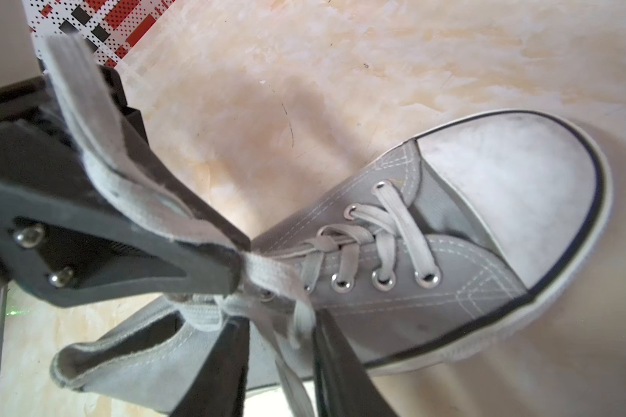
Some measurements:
Operator: Figure out the three-component gripper-frame offset to the shoe near 421,301.
Robot: 5.6 centimetres right / 0.6 centimetres up / 0.8 centimetres forward
